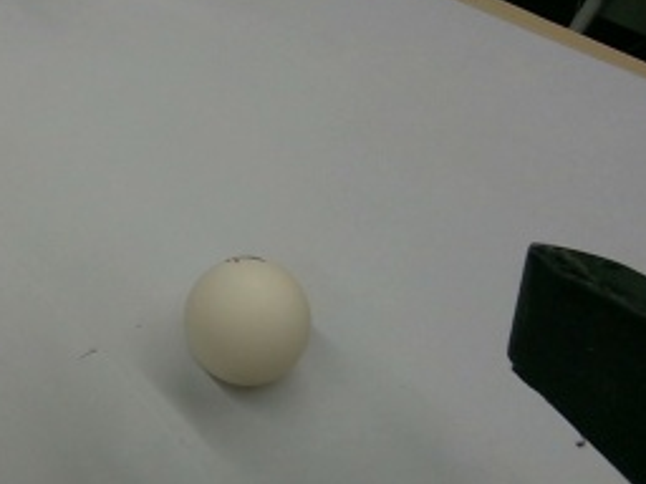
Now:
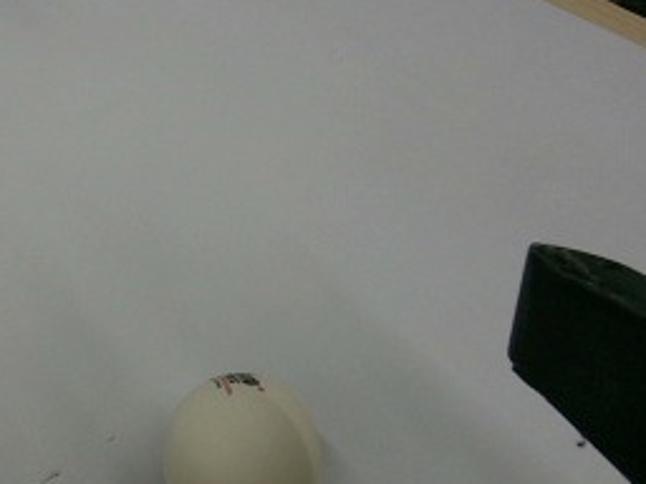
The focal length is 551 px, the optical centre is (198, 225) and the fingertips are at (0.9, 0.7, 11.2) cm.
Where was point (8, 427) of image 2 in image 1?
[52, 318]
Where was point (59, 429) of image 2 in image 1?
[94, 319]
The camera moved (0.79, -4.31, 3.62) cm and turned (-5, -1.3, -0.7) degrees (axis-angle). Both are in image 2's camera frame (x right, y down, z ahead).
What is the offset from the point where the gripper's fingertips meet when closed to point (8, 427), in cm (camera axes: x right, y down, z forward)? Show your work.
Same point in image 1: (52, 318)
Lens distortion: small
With the camera's turn undone = (52, 318) rotated by (5, 1.3, 0.7) degrees = (66, 267)
Shift in y = 267 - 427 = -160 px
Pixels from centre = 267 - 225 = 42 px
Depth = (focal length · move down - pixels from centre · move ahead) / shift = (551 · (-4.31) - 42 · 3.62) / (-160) = (-2374.81 - 152.04) / (-160) = -2526.85 / (-160) = 15.8 cm
Right of the camera = (x - centre x) · depth / focal length = (8 - 198) · 15.8 / 551 = -5.4 cm
Down from the camera = (y - centre y) · depth / focal length = (427 - 225) · 15.8 / 551 = 5.8 cm
Offset = (right, down, depth) - fingertips = (-5.4, 5.8, 15.8) - (0.9, 0.7, 11.2) = (-6.3, 5.1, 4.6) cm
Between the fingers? no
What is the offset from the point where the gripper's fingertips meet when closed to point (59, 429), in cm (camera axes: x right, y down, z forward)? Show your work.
Same point in image 1: (94, 319)
Lens distortion: small
With the camera's turn undone = (94, 319) rotated by (5, 1.3, 0.7) degrees = (107, 269)
Shift in y = 269 - 429 = -160 px
Pixels from centre = 269 - 225 = 44 px
Depth = (focal length · move down - pixels from centre · move ahead) / shift = (551 · (-4.31) - 44 · 3.62) / (-160) = (-2374.81 - 159.28) / (-160) = -2534.09 / (-160) = 15.8 cm
Right of the camera = (x - centre x) · depth / focal length = (59 - 198) · 15.8 / 551 = -4.0 cm
Down from the camera = (y - centre y) · depth / focal length = (429 - 225) · 15.8 / 551 = 5.8 cm
Offset = (right, down, depth) - fingertips = (-4.0, 5.8, 15.8) - (0.9, 0.7, 11.2) = (-4.9, 5.1, 4.6) cm
Between the fingers? no
